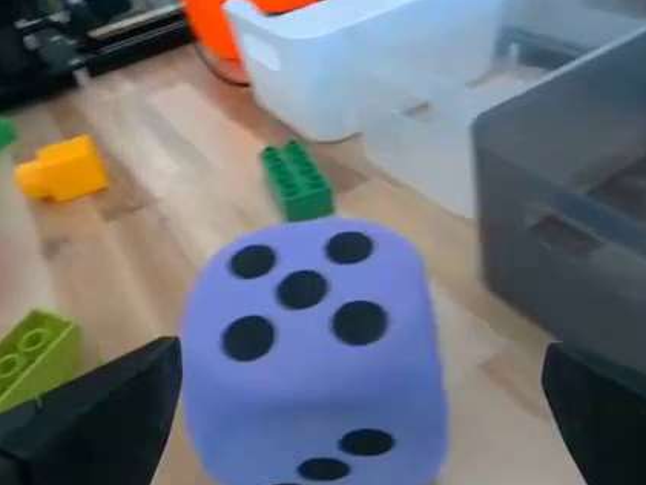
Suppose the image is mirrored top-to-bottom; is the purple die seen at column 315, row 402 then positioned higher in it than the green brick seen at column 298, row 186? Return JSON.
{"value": "yes"}

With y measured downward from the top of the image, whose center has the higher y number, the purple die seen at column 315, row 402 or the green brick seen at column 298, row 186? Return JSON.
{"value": "the purple die"}

